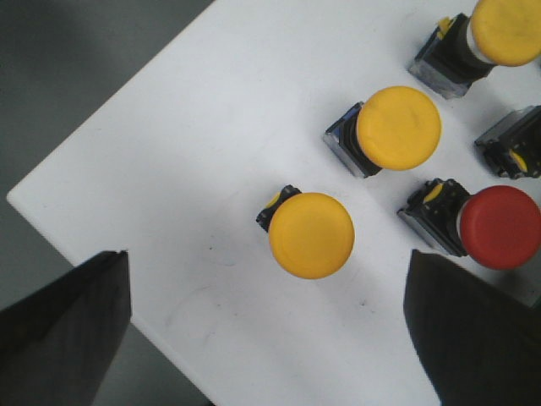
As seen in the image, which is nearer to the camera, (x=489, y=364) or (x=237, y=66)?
(x=489, y=364)

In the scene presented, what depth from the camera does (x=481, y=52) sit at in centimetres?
19.4

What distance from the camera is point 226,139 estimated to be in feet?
0.835

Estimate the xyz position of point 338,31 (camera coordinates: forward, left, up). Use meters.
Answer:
(0.260, -0.042, 0.095)

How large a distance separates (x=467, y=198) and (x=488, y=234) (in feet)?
0.083

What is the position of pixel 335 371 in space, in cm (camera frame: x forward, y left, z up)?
(25.8, -4.0, -11.6)

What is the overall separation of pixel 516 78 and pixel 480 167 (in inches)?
2.47

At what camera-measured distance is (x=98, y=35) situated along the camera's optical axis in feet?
3.281

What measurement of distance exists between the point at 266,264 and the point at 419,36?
6.79 inches

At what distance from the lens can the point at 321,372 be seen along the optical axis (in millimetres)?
258

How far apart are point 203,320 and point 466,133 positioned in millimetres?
203

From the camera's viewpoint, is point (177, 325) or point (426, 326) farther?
point (177, 325)

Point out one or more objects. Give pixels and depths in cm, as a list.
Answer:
- white table (170, 152): 25.2 cm

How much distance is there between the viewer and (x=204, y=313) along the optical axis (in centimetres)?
25.3

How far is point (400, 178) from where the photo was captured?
0.263m

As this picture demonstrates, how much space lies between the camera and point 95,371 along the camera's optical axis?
8.6 centimetres

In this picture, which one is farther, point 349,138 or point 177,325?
point 177,325

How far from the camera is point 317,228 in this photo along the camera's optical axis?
18.2 centimetres
